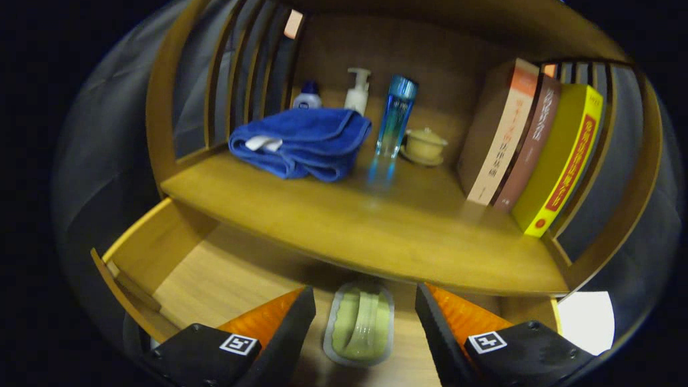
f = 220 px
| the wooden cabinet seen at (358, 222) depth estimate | 21 cm |
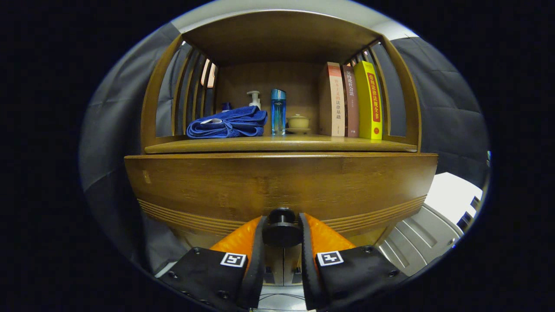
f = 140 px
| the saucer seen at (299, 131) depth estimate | 45 cm |
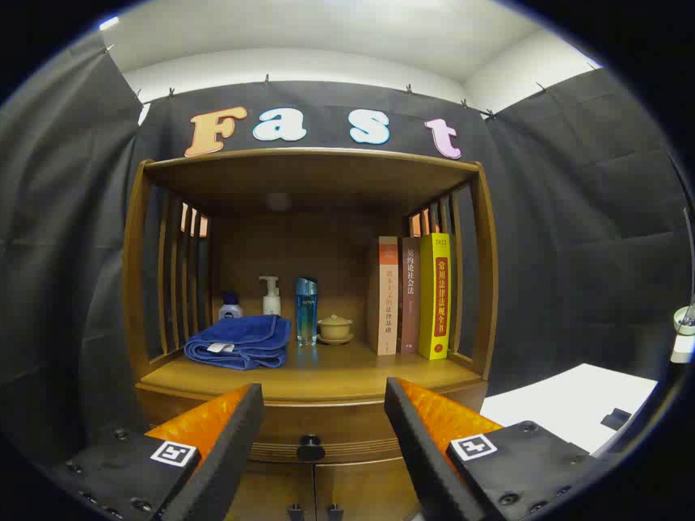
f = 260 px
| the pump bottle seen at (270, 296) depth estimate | 62 cm |
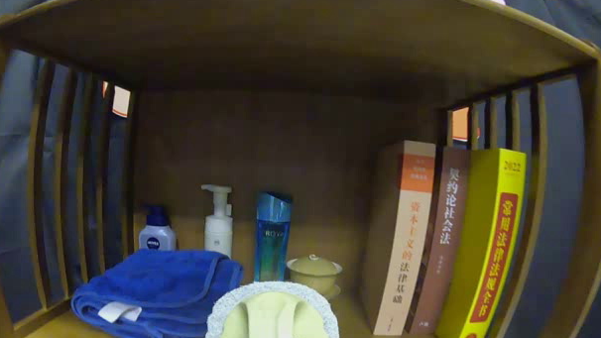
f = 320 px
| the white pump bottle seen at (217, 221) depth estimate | 48 cm |
